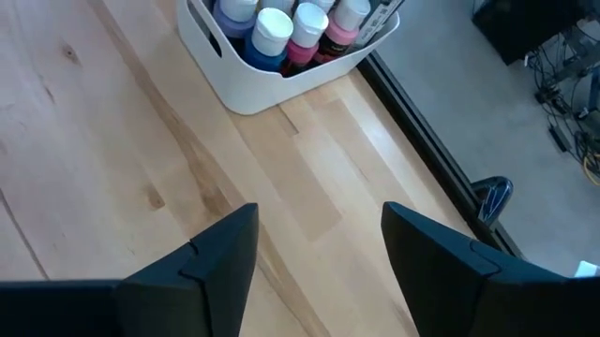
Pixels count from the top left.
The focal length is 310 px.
You point straight at the white cap at pixel (274, 28) after moving 0.03 meters to the left and 0.07 meters up.
The end effector reaches the bottle at pixel (311, 20) with its fingertips after moving 0.00 meters to the left, 0.08 meters up and 0.16 meters forward.
The fingertips would draw even with the white cap at pixel (274, 28) after a forward move of 0.14 meters.
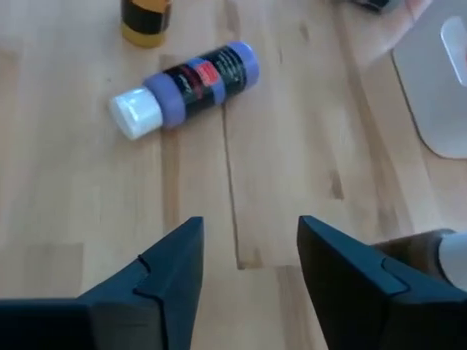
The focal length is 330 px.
You point straight at the yellow-ochre bottle at pixel (152, 24) after moving 0.06 meters to the left and 0.07 meters up.
The end effector reaches the purple bottle at pixel (194, 85) with its fingertips after moving 0.03 meters to the left, 0.04 meters up and 0.11 meters forward.
The fingertips would draw even with the yellow-ochre bottle at pixel (152, 24) after a forward move of 0.14 meters.
